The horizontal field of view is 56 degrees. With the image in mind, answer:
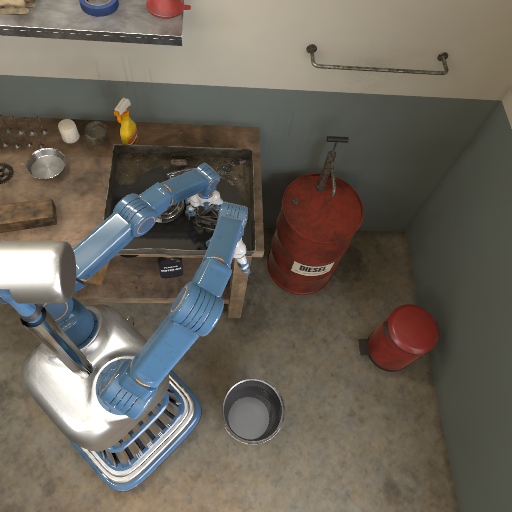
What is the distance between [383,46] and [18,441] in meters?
2.329

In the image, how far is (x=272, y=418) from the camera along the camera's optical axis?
231.5cm

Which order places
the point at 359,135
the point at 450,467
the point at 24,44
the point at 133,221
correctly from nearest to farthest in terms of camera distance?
the point at 133,221, the point at 24,44, the point at 359,135, the point at 450,467

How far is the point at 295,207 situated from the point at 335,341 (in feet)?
2.693

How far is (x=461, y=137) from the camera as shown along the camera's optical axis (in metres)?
2.202

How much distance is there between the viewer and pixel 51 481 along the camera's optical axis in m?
2.175

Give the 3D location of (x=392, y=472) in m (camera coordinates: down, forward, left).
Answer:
(1.057, 2.327, -0.666)

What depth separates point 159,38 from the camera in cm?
141.0

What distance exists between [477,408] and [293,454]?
0.878 meters

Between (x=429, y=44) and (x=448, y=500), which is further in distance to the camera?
(x=448, y=500)

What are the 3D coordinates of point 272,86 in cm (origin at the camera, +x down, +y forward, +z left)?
(-67.5, 189.9, -6.6)

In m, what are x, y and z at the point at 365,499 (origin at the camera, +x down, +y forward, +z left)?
(1.155, 2.261, -0.519)

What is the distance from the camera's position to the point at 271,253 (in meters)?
2.643

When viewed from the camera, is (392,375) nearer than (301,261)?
No

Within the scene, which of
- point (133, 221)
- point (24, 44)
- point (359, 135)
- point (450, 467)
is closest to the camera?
point (133, 221)

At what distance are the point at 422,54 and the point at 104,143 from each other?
1.296 meters

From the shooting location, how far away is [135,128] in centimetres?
193.7

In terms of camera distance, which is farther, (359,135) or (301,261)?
(301,261)

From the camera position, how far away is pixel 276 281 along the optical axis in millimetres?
2718

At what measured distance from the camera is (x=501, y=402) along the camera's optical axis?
196.4 centimetres

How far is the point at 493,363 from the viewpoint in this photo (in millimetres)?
2025

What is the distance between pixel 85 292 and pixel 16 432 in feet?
2.374

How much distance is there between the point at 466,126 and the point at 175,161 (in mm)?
1301
